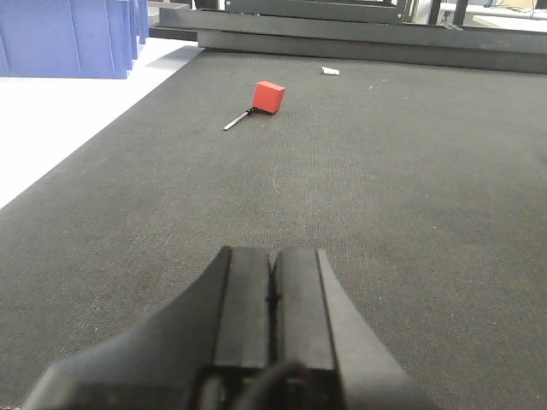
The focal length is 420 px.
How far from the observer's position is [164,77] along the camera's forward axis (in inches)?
35.11

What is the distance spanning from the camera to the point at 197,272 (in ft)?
1.00

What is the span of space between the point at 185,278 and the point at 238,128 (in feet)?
1.01

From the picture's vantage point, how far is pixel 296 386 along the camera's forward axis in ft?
0.23

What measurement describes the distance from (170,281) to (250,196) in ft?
0.45

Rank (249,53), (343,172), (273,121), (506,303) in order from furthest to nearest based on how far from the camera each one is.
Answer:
1. (249,53)
2. (273,121)
3. (343,172)
4. (506,303)

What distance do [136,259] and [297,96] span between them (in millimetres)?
484

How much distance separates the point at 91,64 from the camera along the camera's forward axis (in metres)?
0.85

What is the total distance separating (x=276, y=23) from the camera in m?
0.98

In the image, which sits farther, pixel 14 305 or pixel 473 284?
pixel 473 284

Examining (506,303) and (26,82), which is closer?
(506,303)

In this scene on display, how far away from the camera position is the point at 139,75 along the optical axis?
91.0cm

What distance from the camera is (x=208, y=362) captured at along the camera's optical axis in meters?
0.07

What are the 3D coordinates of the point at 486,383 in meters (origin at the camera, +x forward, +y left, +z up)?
(0.233, -0.122, -0.109)

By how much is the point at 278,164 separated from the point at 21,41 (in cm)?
63.4

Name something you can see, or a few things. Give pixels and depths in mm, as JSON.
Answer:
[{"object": "conveyor", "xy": [410, 187], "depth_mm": 436}]

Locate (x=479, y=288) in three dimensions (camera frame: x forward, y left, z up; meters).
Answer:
(0.302, -0.154, -0.073)

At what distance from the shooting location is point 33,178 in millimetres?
451
